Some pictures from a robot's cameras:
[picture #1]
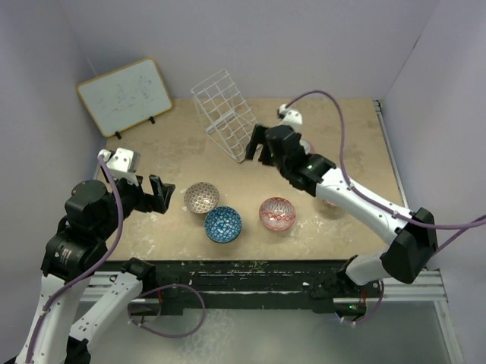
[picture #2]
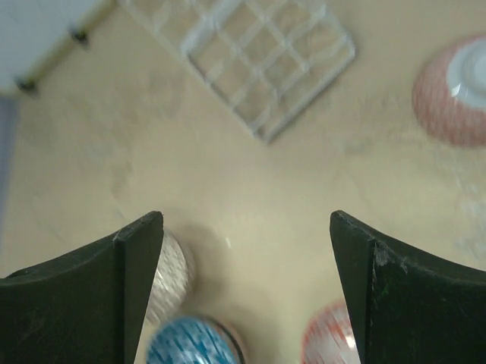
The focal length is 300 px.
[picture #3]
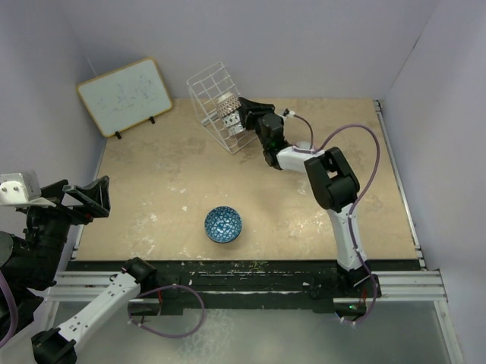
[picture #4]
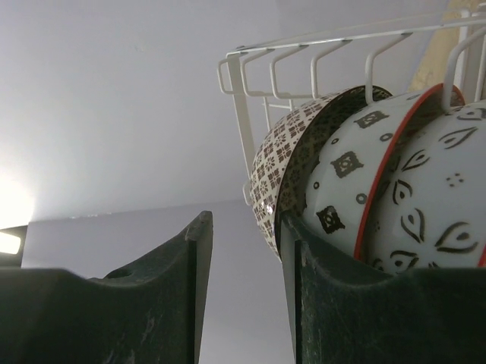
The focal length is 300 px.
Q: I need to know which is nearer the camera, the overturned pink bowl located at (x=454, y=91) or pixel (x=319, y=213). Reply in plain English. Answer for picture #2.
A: The overturned pink bowl located at (x=454, y=91) is the nearer one.
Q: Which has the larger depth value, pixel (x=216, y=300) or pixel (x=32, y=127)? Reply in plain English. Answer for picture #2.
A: Pixel (x=32, y=127) is deeper.
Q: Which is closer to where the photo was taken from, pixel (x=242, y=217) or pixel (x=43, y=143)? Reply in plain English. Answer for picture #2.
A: Pixel (x=242, y=217) is closer to the camera.
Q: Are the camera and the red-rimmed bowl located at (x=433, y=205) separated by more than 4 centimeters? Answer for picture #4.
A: Yes.
